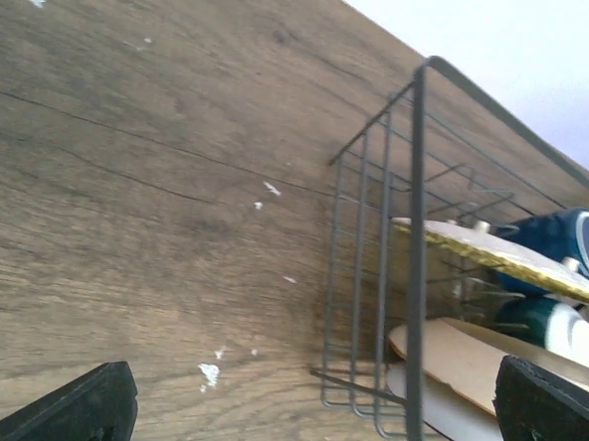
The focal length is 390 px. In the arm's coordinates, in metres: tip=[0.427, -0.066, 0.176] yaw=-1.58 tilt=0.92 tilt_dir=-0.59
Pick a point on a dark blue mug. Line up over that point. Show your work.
Dark blue mug: pixel (572, 232)
Going straight down, the gripper lands at: (149, 371)
Offset right in the image ≈ 0.354 m
Offset up in the image ≈ 0.121 m
Image right, in the arm's axes = (cos(yaw), sin(yaw)) = (cos(-1.58), sin(-1.58)) = (-0.009, -1.000)
Image up, in the arm's axes = (-sin(yaw), cos(yaw)) = (1.000, -0.009)
Move = offset right × image right + offset up × image up = 0.354 × (-0.009, -1.000) + 0.121 × (1.000, -0.009) = (0.118, -0.355) m
Goal = tip + move = (0.427, -0.066) + (0.118, -0.355) = (0.545, -0.421) m
Distance to move = √(0.118² + (-0.355)²) = 0.374 m
Lined up to begin with (within 0.02 m)? 0.374 ≥ 0.02, so no
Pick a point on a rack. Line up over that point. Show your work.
Rack: pixel (415, 164)
Going straight down, the gripper lands at: (149, 371)
Offset right in the image ≈ 0.109 m
Offset up in the image ≈ 0.115 m
Image right, in the arm's axes = (cos(yaw), sin(yaw)) = (cos(-1.58), sin(-1.58)) = (-0.009, -1.000)
Image up, in the arm's axes = (-sin(yaw), cos(yaw)) = (1.000, -0.009)
Move = offset right × image right + offset up × image up = 0.109 × (-0.009, -1.000) + 0.115 × (1.000, -0.009) = (0.114, -0.110) m
Goal = tip + move = (0.427, -0.066) + (0.114, -0.110) = (0.541, -0.176) m
Distance to move = √(0.114² + (-0.110)²) = 0.158 m
Lined up to begin with (within 0.02 m)? 0.158 ≥ 0.02, so no
